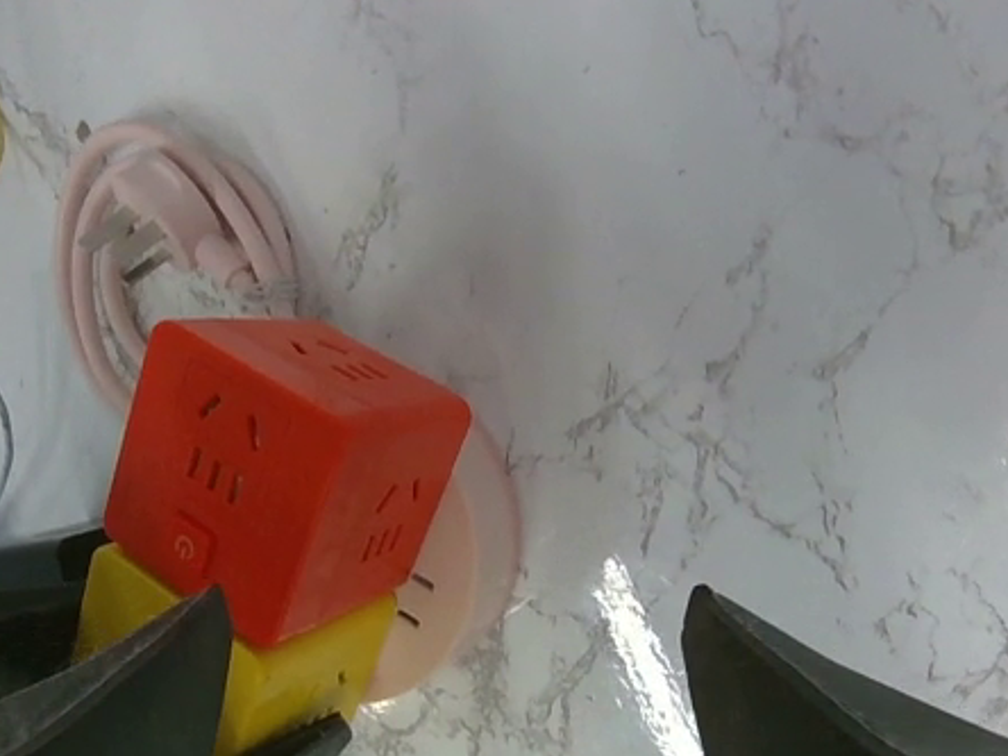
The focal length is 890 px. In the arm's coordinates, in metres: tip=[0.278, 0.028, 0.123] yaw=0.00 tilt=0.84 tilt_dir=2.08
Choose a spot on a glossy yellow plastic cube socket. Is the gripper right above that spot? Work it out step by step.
Glossy yellow plastic cube socket: at (316, 675)
Going straight down, the gripper lands at: (652, 508)
Error right in the picture ≈ -0.067 m
Error up in the picture ≈ -0.038 m
Picture right, in the arm's axes = (cos(yaw), sin(yaw)) = (cos(0.00), sin(0.00)) = (1.000, 0.000)
Picture up, in the arm's axes = (-sin(yaw), cos(yaw)) = (0.000, 1.000)
Move = error right × picture right + error up × picture up = -0.067 × (1.000, 0.000) + (-0.038) × (0.000, 1.000) = (-0.067, -0.038) m
New position = tip + move = (0.278, 0.028) + (-0.067, -0.038) = (0.211, -0.010) m
Distance to move = √((-0.067)² + (-0.038)²) = 0.077 m
Lined up (within 0.02 m)? 0.077 ≥ 0.02, so no
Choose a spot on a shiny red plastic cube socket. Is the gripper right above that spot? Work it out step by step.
Shiny red plastic cube socket: at (284, 464)
Going straight down, the gripper lands at: (652, 508)
Error right in the picture ≈ -0.056 m
Error up in the picture ≈ 0.019 m
Picture right, in the arm's axes = (cos(yaw), sin(yaw)) = (cos(0.00), sin(0.00)) = (1.000, 0.000)
Picture up, in the arm's axes = (-sin(yaw), cos(yaw)) = (0.000, 1.000)
Move = error right × picture right + error up × picture up = -0.056 × (1.000, 0.000) + 0.019 × (0.000, 1.000) = (-0.056, 0.019) m
New position = tip + move = (0.278, 0.028) + (-0.056, 0.019) = (0.222, 0.047) m
Distance to move = √((-0.056)² + 0.019²) = 0.059 m
Lined up (within 0.02 m)? 0.059 ≥ 0.02, so no
